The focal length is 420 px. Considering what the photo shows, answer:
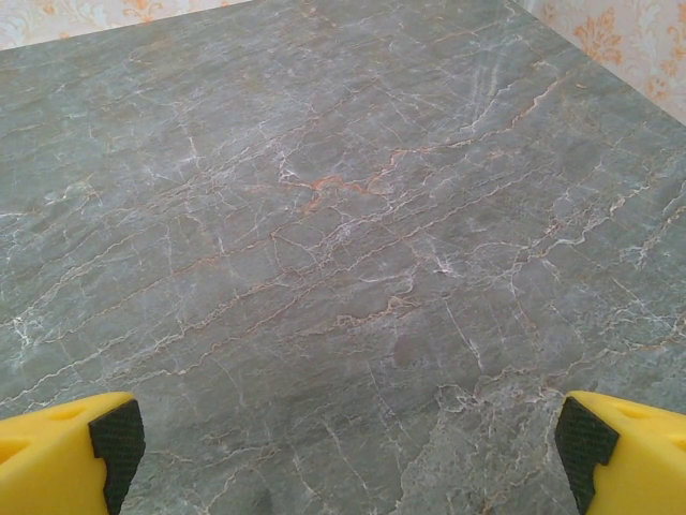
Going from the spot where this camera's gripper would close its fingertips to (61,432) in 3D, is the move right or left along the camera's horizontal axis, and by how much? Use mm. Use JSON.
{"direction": "left", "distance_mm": 49}

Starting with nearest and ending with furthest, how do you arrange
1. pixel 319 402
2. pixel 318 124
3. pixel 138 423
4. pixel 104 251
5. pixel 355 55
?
1. pixel 138 423
2. pixel 319 402
3. pixel 104 251
4. pixel 318 124
5. pixel 355 55

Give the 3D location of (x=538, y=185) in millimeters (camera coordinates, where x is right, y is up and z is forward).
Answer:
(98, 35, 215)

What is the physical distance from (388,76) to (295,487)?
0.253 m

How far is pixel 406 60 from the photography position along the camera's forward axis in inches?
11.77

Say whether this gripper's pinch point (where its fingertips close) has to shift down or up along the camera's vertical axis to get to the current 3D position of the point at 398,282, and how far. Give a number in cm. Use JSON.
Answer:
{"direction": "up", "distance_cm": 2.3}

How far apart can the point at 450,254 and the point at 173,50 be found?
0.285 meters

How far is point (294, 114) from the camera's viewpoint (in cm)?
26.7

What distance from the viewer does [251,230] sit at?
209 mm

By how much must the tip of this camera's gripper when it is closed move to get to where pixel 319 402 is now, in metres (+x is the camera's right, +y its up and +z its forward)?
(-0.010, -0.020, 0.061)

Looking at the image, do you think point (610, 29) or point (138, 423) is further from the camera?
point (610, 29)

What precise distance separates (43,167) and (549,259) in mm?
288

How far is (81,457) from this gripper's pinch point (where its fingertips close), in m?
0.051

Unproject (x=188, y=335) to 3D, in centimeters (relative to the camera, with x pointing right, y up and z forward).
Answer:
(-6.7, -3.4, 17.5)

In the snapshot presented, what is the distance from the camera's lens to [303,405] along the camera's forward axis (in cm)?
15.5

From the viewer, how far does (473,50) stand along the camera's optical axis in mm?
301

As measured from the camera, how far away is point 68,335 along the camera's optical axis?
17.9 centimetres

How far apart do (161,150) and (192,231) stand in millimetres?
75

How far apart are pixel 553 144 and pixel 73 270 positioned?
0.852 feet

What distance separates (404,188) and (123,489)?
17.5 centimetres

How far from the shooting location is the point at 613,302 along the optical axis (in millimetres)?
171

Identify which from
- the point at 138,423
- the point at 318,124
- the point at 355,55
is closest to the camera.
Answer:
the point at 138,423

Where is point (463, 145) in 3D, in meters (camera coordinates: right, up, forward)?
(0.066, 0.062, 0.237)

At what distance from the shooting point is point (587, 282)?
177 millimetres

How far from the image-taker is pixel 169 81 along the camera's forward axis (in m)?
0.304

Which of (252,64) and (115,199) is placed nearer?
(115,199)

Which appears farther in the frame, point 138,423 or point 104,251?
point 104,251
